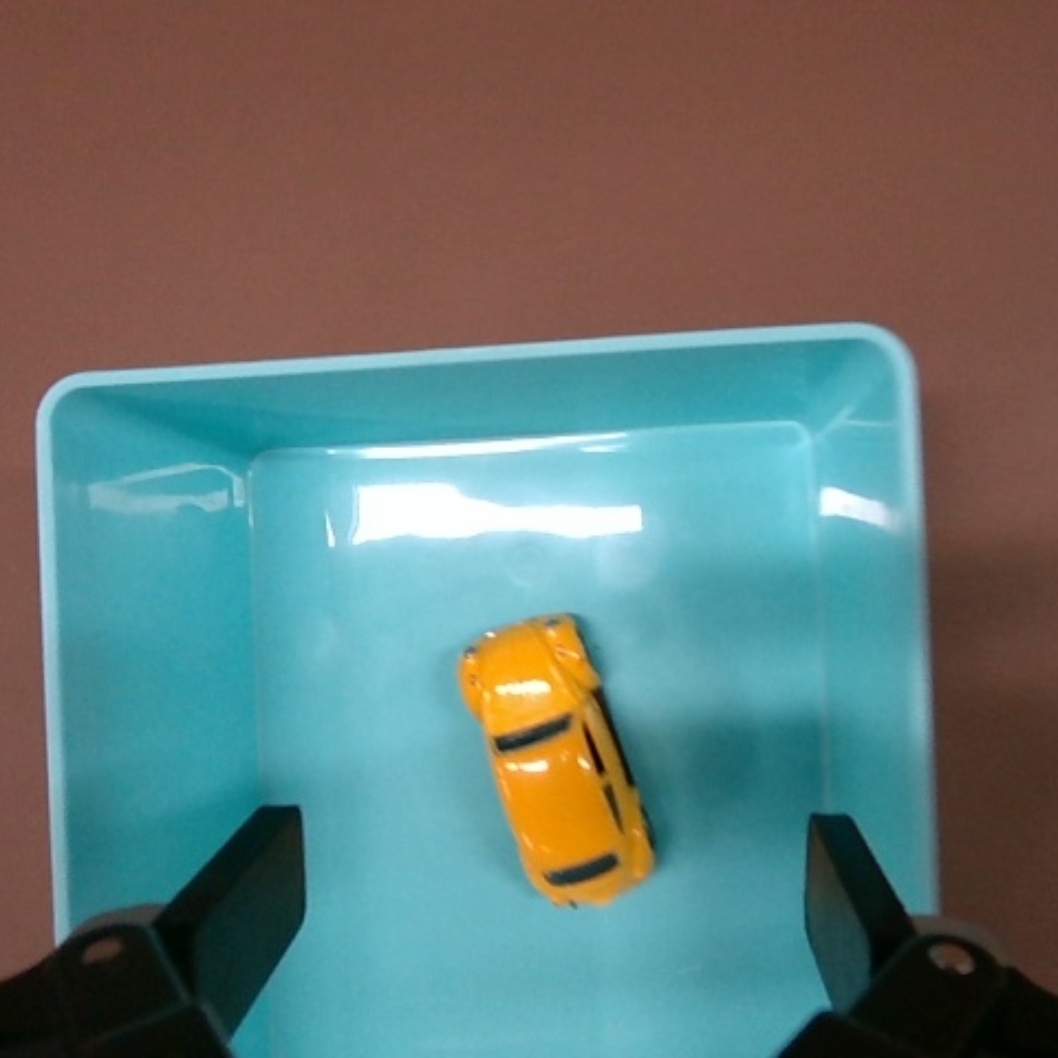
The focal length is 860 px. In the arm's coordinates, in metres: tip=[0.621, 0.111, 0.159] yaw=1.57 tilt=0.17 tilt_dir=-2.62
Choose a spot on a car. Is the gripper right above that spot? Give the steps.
Car: pixel (552, 757)
Going straight down, the gripper lands at: (618, 731)
Offset right in the picture ~ -0.020 m
Offset up in the picture ~ -0.004 m
Picture right, in the arm's axes = (cos(yaw), sin(yaw)) = (cos(1.57), sin(1.57)) = (0.001, 1.000)
Picture up, in the arm's axes = (-sin(yaw), cos(yaw)) = (-1.000, 0.001)
Move = offset right * picture right + offset up * picture up = -0.020 * (0.001, 1.000) + (-0.004) * (-1.000, 0.001) = (0.004, -0.020) m
Goal = tip + move = (0.621, 0.111) + (0.004, -0.020) = (0.625, 0.091) m
Distance to move = sqrt(0.004**2 + (-0.020)**2) = 0.02040 m
Lined up (within 0.02 m)? 0.02040 >= 0.02, so no
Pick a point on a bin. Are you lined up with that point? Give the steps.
Bin: pixel (51, 664)
Going straight down, the gripper lands at: (618, 731)
Offset right in the picture ~ -0.155 m
Offset up in the picture ~ 0.033 m
Picture right, in the arm's axes = (cos(yaw), sin(yaw)) = (cos(1.57), sin(1.57)) = (0.001, 1.000)
Picture up, in the arm's axes = (-sin(yaw), cos(yaw)) = (-1.000, 0.001)
Move = offset right * picture right + offset up * picture up = -0.155 * (0.001, 1.000) + 0.033 * (-1.000, 0.001) = (-0.033, -0.155) m
Goal = tip + move = (0.621, 0.111) + (-0.033, -0.155) = (0.588, -0.044) m
Distance to move = sqrt((-0.033)**2 + (-0.155)**2) = 0.158 m
Lined up (within 0.02 m)? 0.158 >= 0.02, so no
